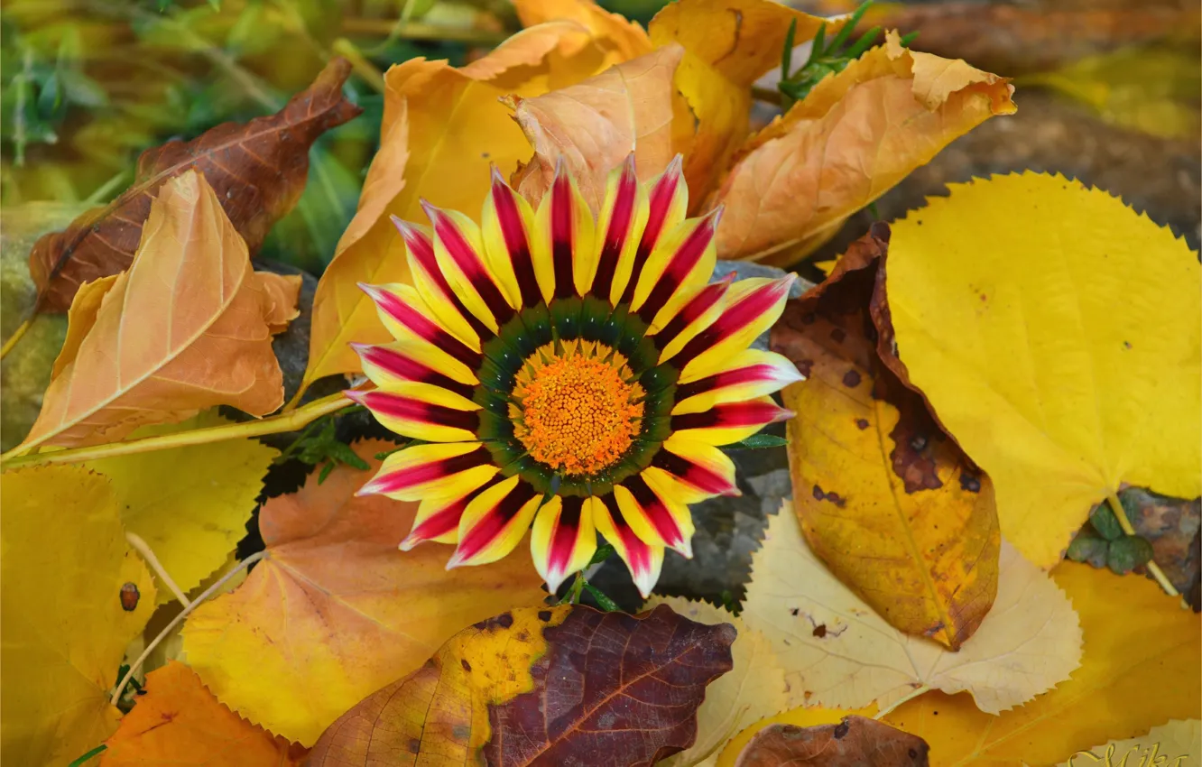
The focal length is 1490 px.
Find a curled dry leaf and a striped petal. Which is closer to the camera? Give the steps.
Curled dry leaf: at (883, 466), depth: about 26.2 cm
Striped petal: at (619, 231), depth: about 23.2 cm
Depths: 23.2 < 26.2
Closer: striped petal
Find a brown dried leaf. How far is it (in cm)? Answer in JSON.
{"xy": [224, 162], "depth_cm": 26.7}
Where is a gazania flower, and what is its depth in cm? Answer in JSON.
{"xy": [568, 375], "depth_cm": 24.3}
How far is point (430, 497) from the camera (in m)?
0.234
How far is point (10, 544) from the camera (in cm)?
23.9
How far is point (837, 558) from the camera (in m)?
0.263
